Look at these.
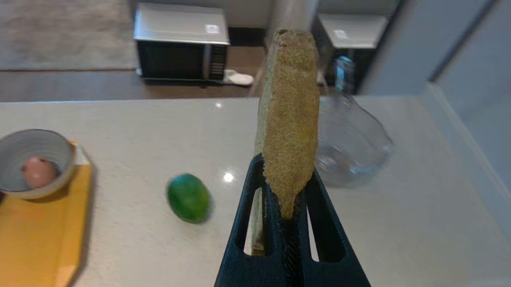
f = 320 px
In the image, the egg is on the left.
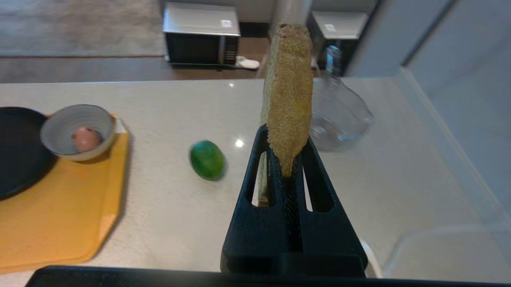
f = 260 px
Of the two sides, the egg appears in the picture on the left.
